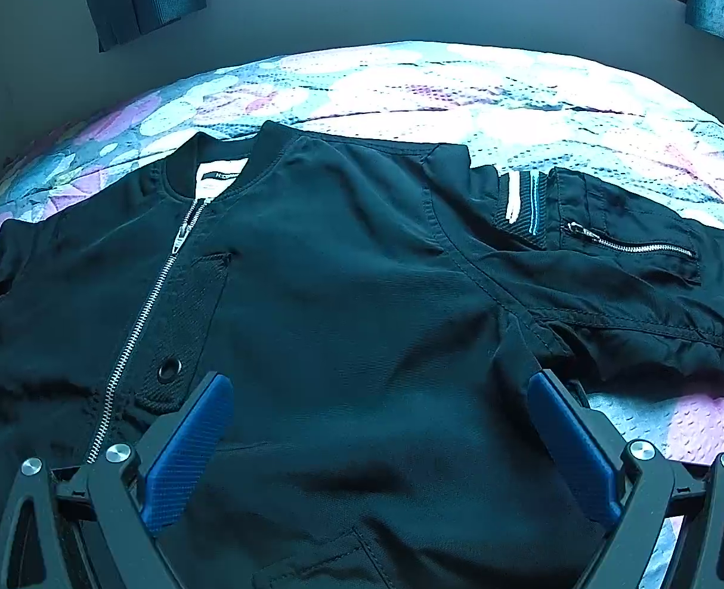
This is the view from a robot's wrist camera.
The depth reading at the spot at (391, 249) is 212 mm.
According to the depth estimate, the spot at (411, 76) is 392 mm from the camera.
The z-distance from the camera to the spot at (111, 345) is 197 mm.
